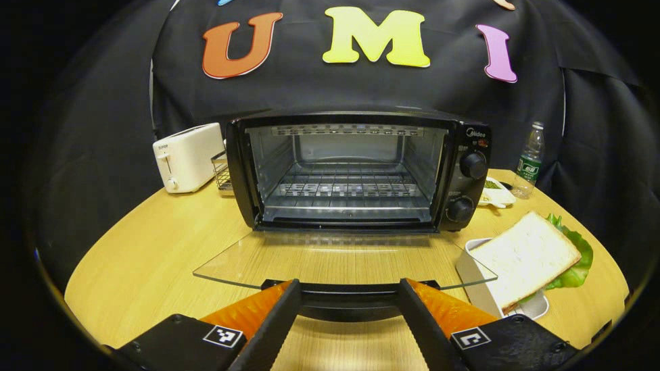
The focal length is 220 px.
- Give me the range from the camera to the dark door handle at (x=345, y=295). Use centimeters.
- 13.2 centimeters
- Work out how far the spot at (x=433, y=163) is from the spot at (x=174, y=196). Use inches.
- 21.7 inches
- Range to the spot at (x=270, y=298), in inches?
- 4.4 inches
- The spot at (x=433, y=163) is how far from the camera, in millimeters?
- 253 millimeters
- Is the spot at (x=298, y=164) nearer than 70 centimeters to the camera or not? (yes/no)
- Yes
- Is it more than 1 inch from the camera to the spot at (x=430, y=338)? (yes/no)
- Yes
